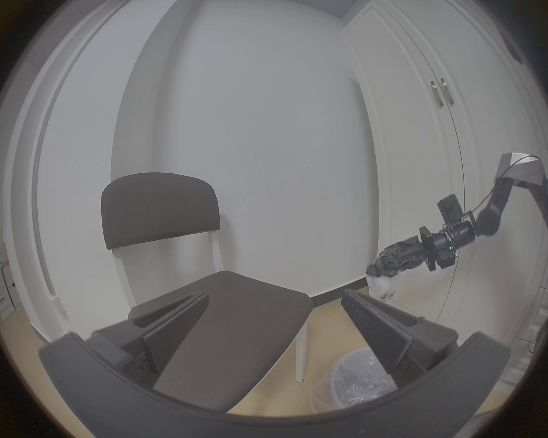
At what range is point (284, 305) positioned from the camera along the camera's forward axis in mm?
322

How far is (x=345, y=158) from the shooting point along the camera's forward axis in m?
0.80

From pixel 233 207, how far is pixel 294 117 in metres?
0.57

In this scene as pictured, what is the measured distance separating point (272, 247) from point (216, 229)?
0.30 m

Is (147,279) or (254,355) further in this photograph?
(147,279)

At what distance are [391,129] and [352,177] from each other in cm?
36.7

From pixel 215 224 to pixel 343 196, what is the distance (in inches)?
27.87

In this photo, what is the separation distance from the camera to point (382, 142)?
0.56m

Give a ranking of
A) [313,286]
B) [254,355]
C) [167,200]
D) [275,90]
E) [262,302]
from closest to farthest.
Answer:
[254,355], [262,302], [167,200], [275,90], [313,286]

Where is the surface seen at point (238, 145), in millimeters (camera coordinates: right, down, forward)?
(-168, -347, 637)

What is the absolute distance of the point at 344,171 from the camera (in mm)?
804

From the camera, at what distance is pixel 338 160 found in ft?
2.57

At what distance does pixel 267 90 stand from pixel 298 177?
0.51m

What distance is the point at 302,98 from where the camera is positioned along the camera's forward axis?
0.69 metres

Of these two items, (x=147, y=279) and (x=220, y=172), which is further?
(x=220, y=172)

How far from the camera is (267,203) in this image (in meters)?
0.70

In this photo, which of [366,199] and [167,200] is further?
[366,199]

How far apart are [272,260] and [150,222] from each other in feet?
1.85

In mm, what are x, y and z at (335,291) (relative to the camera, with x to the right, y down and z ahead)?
(410, 475, 884)

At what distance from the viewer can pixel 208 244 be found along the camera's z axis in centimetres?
64.2

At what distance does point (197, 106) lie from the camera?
0.55 m

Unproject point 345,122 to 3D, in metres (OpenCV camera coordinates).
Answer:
(0.449, -0.618, 0.772)

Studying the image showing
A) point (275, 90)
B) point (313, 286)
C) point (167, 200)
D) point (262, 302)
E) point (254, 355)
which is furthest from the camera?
point (313, 286)
